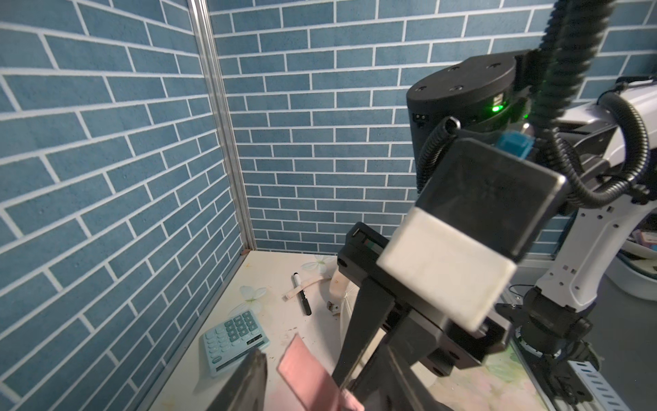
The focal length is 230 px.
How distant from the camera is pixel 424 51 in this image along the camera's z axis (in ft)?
1.764

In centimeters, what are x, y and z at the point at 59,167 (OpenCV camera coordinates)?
(-36.1, -6.9, 31.6)

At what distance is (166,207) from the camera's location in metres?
0.501

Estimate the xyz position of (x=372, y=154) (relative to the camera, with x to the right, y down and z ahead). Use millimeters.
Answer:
(151, -179, 669)

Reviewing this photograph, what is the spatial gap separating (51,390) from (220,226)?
443mm

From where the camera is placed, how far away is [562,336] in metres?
0.415

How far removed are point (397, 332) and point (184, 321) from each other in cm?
62.2

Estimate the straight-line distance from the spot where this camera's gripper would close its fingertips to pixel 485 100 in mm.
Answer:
142

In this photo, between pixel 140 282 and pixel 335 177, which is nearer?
pixel 140 282

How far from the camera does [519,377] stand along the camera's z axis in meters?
0.449

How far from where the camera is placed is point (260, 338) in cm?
51.3

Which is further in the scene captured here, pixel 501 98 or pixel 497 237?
pixel 501 98

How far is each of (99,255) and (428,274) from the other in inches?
19.46

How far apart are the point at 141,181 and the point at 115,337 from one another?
0.262 metres

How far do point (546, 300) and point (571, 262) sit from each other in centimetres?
8.9

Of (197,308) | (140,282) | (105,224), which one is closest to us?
(105,224)

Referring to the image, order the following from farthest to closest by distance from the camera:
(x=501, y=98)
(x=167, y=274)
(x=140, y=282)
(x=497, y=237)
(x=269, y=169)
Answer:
(x=269, y=169) > (x=167, y=274) > (x=140, y=282) > (x=501, y=98) > (x=497, y=237)

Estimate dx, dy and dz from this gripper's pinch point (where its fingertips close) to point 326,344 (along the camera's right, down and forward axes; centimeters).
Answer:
(1.3, 21.0, 42.1)

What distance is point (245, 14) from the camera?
0.555 metres

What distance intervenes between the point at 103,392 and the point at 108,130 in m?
0.405

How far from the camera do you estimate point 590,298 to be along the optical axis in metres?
0.376

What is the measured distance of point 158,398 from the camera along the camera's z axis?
43.6 cm

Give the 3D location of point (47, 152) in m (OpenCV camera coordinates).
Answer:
(-0.362, -0.086, 0.304)

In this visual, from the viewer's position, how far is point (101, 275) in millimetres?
373

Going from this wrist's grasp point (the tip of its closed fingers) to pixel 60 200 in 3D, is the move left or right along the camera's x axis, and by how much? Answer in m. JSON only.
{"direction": "left", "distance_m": 0.361}

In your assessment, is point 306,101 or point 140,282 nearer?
point 140,282

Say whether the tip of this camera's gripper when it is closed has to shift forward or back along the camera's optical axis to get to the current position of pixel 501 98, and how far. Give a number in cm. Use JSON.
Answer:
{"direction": "forward", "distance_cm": 2.6}
